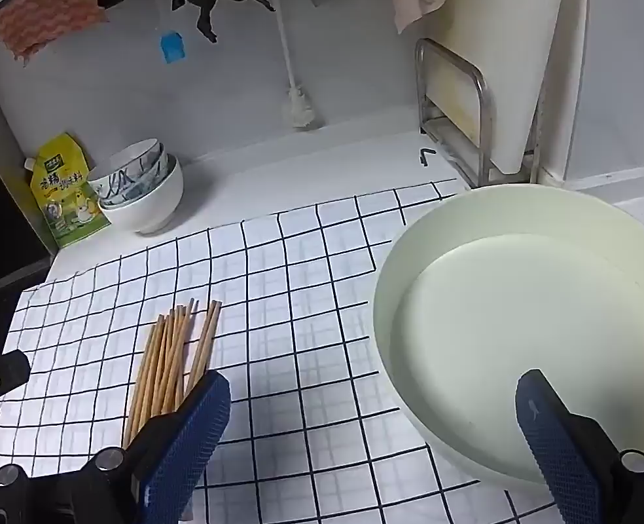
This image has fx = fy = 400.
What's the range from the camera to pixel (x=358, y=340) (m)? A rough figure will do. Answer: 0.37
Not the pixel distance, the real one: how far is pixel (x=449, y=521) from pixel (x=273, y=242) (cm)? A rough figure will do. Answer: 36
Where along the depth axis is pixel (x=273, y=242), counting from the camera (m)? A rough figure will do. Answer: 0.48
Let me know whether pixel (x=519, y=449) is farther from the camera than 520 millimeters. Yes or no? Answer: no
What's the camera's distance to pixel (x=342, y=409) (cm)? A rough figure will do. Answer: 32
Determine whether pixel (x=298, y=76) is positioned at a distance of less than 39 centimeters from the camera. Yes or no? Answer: no
